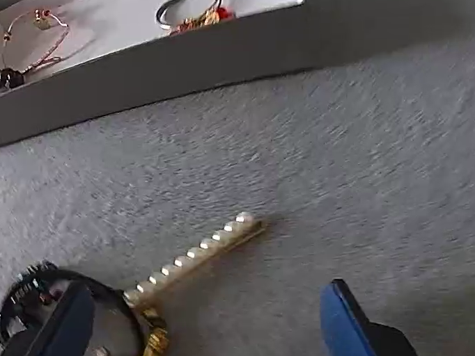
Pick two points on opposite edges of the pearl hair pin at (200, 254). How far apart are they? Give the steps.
Real size ≈ 5.6 cm
Opposite edges: (128, 303), (257, 217)
Apparent size = sqrt((257 - 128)^2 + (303 - 217)^2) = 155 px
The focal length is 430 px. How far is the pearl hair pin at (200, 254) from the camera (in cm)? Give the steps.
Distance = focal length * real size / apparent size = 430 * 5.6 / 155 = 15.5 cm
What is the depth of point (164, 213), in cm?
17.4
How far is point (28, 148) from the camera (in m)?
0.236
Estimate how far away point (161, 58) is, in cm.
19.2
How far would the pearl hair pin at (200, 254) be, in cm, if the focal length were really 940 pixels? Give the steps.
Distance = focal length * real size / apparent size = 940 * 5.6 / 155 = 34.0 cm
